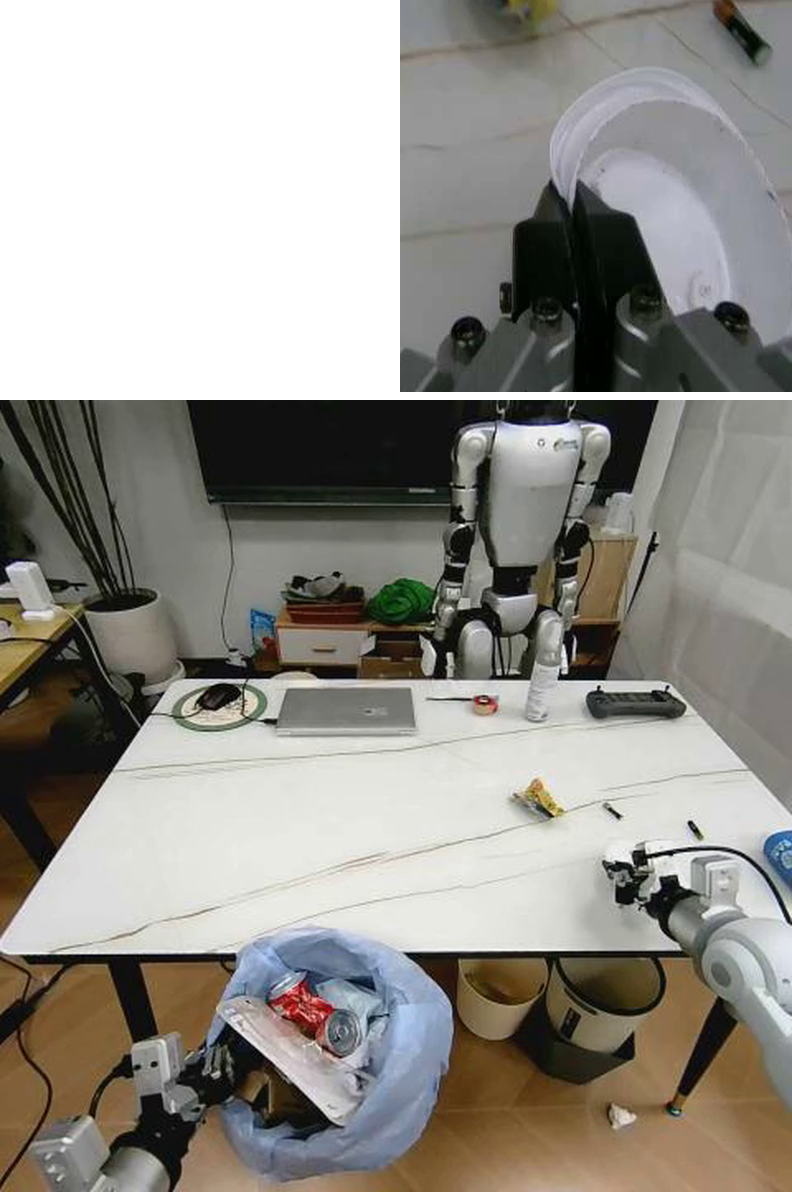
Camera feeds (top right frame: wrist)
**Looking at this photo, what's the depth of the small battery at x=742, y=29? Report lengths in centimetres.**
24 cm

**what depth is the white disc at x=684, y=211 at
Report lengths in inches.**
7 in

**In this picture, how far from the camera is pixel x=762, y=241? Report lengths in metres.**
0.16 m

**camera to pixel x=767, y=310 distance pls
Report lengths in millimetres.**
154 mm

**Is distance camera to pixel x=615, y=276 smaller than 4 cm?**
no

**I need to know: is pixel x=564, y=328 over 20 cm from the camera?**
no

